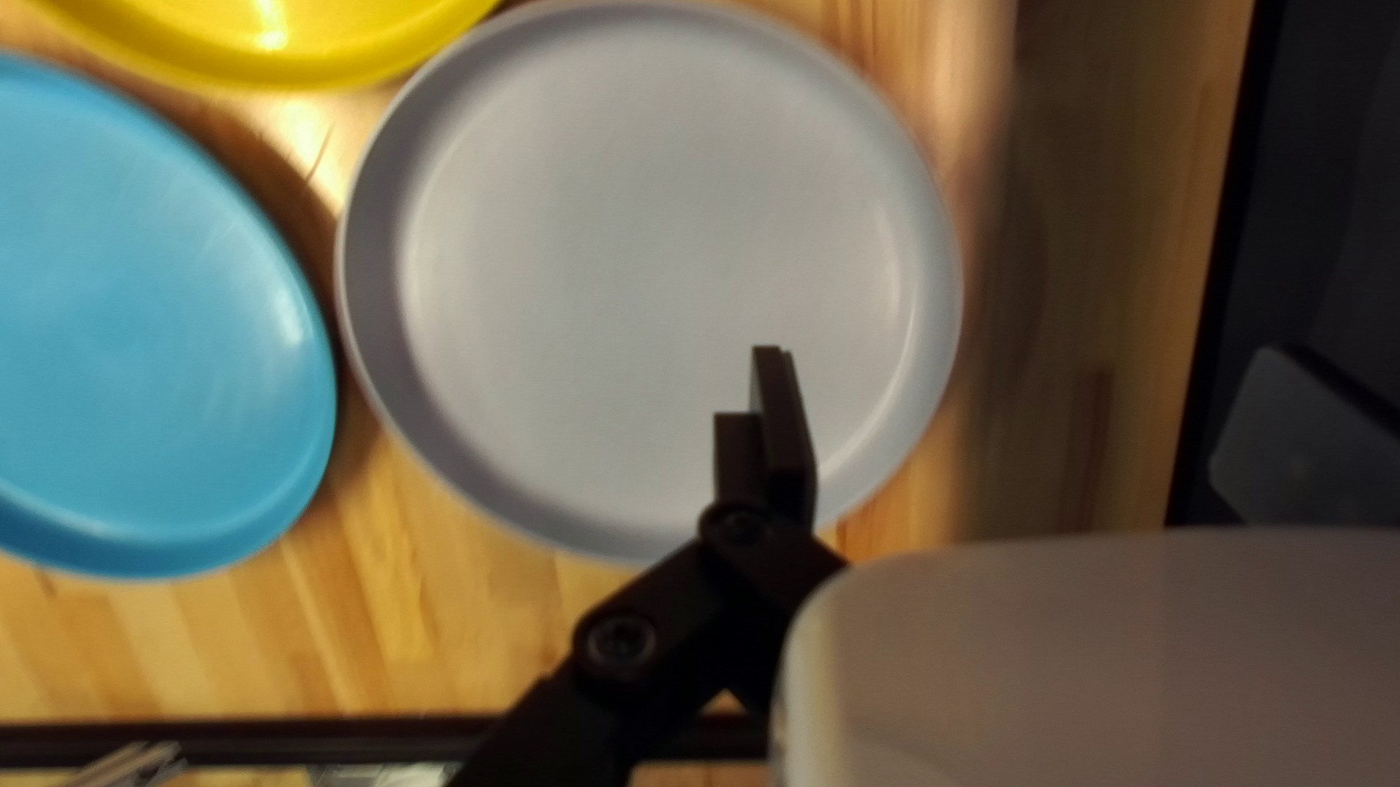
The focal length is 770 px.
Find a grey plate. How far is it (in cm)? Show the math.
Pixel: (656, 261)
Endpoints: (338, 283), (961, 283)
Span in the image = 961 − 338 = 623 px
Real span ≈ 24.8 cm
Depth = focal length × real span ÷ span in the image = 770 × 24.8 ÷ 623 = 30.7 cm
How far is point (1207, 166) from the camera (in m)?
0.30
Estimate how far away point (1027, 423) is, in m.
0.35
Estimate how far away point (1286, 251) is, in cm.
31.1
